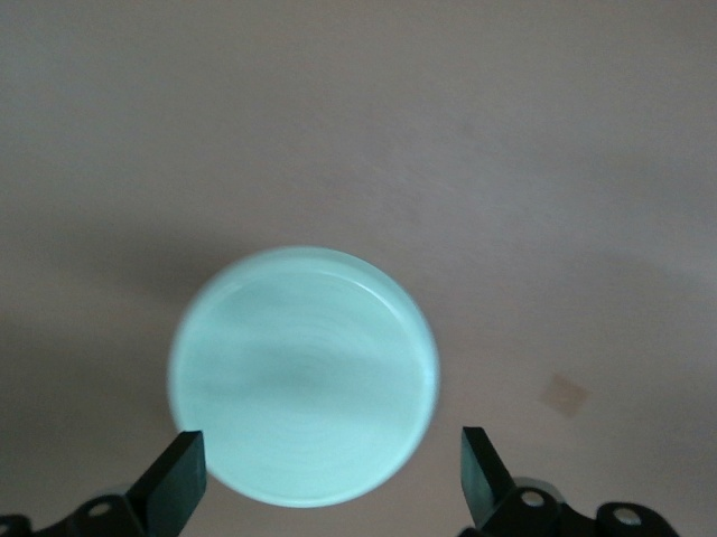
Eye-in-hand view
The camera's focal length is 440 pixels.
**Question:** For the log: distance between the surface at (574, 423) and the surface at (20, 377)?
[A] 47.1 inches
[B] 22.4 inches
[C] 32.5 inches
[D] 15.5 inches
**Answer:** D

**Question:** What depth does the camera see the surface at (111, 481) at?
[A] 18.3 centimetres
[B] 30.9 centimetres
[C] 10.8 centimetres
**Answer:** B

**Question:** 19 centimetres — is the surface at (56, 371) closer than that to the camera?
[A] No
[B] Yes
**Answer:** A

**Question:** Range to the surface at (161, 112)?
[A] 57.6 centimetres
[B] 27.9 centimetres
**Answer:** B

